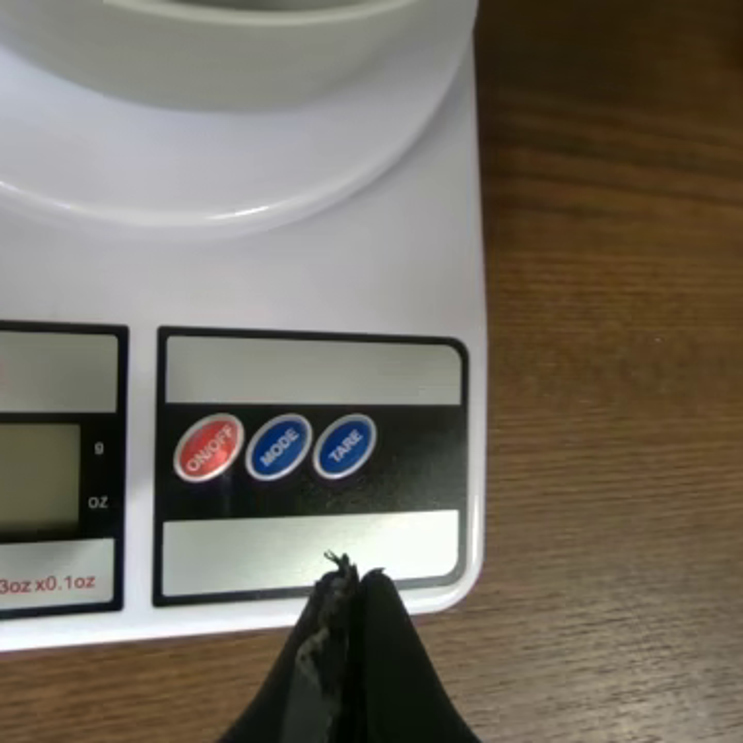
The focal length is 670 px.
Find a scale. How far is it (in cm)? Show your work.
Location: (100, 312)
Edge pixels: (97, 91), (97, 642)
Span in the image = 642 − 91 = 551 px
Actual span ≈ 10.4 cm
Distance from the camera = focal length × actual span ÷ span in the image = 670 × 10.4 ÷ 551 = 12.6 cm
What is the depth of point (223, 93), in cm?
12.3
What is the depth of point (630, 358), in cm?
19.5
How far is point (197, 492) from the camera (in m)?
0.136
